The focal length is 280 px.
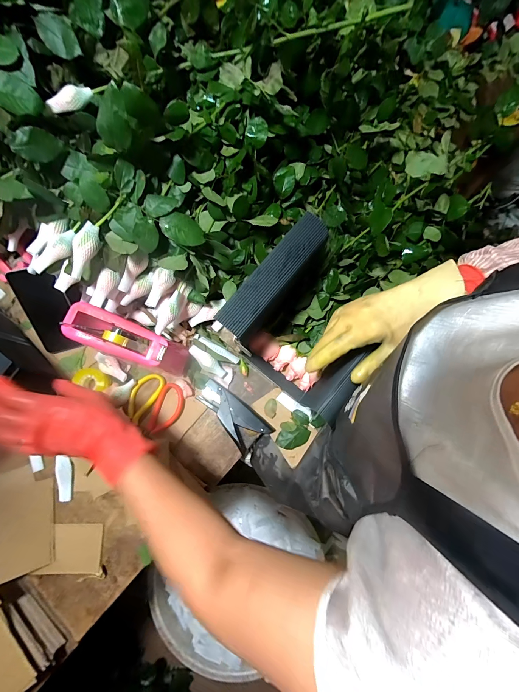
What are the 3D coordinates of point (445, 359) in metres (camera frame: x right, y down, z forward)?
(0.168, 0.012, 0.254)

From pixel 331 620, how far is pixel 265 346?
39.0 centimetres

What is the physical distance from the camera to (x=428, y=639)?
5.16 inches

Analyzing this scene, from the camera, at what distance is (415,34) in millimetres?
606

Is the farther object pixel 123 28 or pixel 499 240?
pixel 499 240

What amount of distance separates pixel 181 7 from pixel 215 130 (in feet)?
0.71

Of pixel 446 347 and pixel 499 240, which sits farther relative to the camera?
pixel 499 240

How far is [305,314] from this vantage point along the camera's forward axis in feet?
1.75

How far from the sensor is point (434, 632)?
0.432 ft

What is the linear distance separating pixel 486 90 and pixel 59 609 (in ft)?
4.64

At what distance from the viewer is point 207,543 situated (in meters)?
0.29

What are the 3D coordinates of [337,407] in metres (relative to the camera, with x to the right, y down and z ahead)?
(0.110, 0.086, 0.395)

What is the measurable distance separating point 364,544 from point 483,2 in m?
1.22

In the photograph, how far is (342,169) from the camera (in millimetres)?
509

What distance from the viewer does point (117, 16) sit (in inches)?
16.32

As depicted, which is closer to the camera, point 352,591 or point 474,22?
point 352,591

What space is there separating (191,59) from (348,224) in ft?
1.24

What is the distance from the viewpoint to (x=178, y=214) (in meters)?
0.43

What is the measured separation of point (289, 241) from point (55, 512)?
0.62m

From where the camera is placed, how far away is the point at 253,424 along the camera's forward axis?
1.714 ft

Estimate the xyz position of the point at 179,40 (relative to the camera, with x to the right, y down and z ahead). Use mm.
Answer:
(-142, -547, 504)

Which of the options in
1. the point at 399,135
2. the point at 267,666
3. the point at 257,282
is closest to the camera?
the point at 267,666

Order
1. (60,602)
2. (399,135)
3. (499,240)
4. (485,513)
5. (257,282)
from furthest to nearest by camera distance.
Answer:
1. (499,240)
2. (399,135)
3. (60,602)
4. (257,282)
5. (485,513)
